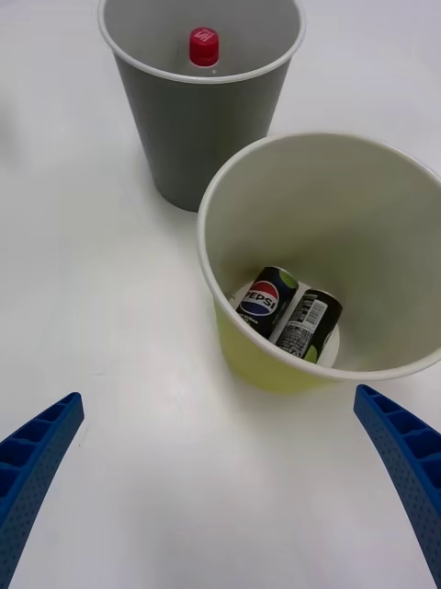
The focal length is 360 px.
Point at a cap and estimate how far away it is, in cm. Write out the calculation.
Position in the image: (204, 45)
Edges: (189, 47), (218, 47)
Apparent span = 218 - 189 = 29 px
True span ≈ 2.9 cm
Distance = focal length × true span / apparent span = 360 × 2.9 / 29 = 36.0 cm
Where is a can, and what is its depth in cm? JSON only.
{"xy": [310, 326], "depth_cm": 39.4}
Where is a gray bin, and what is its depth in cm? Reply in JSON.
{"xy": [175, 138], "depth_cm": 39.5}
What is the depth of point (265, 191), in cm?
33.8
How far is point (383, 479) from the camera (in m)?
0.40
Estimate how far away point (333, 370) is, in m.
0.22
